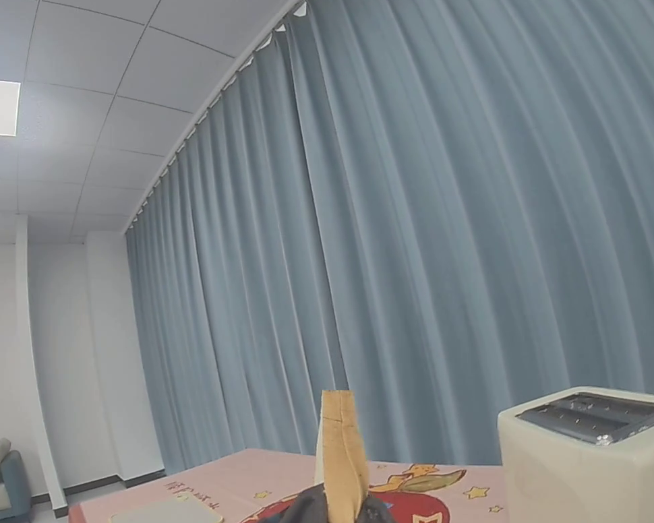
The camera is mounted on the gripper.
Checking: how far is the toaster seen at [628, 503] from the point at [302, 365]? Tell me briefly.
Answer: 1.54 meters or so.
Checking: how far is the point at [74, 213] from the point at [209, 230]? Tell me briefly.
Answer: 2.07 meters or so.
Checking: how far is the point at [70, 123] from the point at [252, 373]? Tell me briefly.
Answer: 2.18 meters or so.
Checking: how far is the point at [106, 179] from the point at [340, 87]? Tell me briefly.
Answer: 2.49 meters or so.
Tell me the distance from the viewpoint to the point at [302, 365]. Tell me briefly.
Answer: Maybe 1.62 meters.
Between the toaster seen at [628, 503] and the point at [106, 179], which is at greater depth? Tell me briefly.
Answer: The point at [106, 179], I'd say.
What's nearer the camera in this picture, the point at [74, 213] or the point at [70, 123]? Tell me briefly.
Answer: The point at [70, 123], by the look of it.
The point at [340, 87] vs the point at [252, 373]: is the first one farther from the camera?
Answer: no
